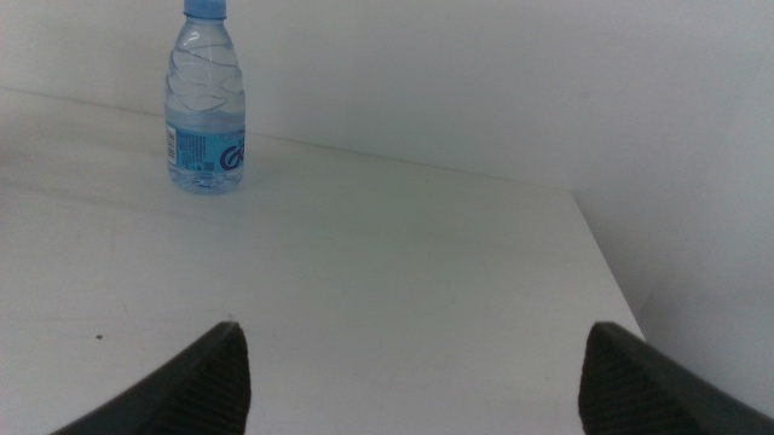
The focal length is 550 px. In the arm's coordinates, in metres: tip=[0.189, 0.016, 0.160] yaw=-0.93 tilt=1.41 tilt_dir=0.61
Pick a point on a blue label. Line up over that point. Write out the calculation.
Blue label: pixel (200, 151)
Going straight down, the gripper lands: below the image
Error right in the image ≈ -0.148 m
Error up in the image ≈ 0.359 m
Image right, in the arm's axes = (cos(yaw), sin(yaw)) = (cos(-0.93), sin(-0.93)) = (0.598, -0.802)
Image up, in the arm's axes = (-sin(yaw), cos(yaw)) = (0.802, 0.598)
Move = error right × image right + error up × image up = -0.148 × (0.598, -0.802) + 0.359 × (0.802, 0.598) = (0.199, 0.333) m
Target = tip + move = (0.189, 0.016) + (0.199, 0.333) = (0.388, 0.349) m
Length of the move = √(0.199² + 0.333²) = 0.388 m
Lined up before the move (within 0.02 m)? 0.388 ≥ 0.02, so no
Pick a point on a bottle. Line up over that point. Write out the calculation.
Bottle: pixel (206, 94)
Going straight down, the gripper lands: below the image
Error right in the image ≈ -0.145 m
Error up in the image ≈ 0.360 m
Image right, in the arm's axes = (cos(yaw), sin(yaw)) = (cos(-0.93), sin(-0.93)) = (0.598, -0.802)
Image up, in the arm's axes = (-sin(yaw), cos(yaw)) = (0.802, 0.598)
Move = error right × image right + error up × image up = -0.145 × (0.598, -0.802) + 0.360 × (0.802, 0.598) = (0.202, 0.332) m
Target = tip + move = (0.189, 0.016) + (0.202, 0.332) = (0.391, 0.348) m
Length of the move = √(0.202² + 0.332²) = 0.389 m
Lined up before the move (within 0.02 m)? 0.389 ≥ 0.02, so no
